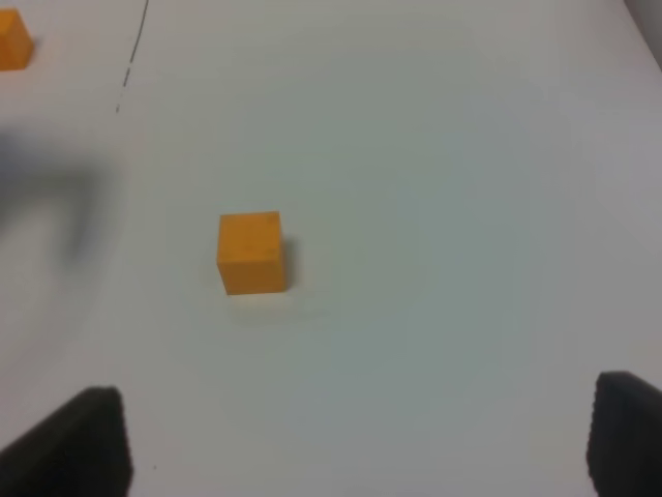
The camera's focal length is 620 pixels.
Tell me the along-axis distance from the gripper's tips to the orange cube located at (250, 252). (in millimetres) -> About 250 millimetres along the axis.
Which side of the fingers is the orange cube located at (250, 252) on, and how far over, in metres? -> Estimate: 0.051 metres left.
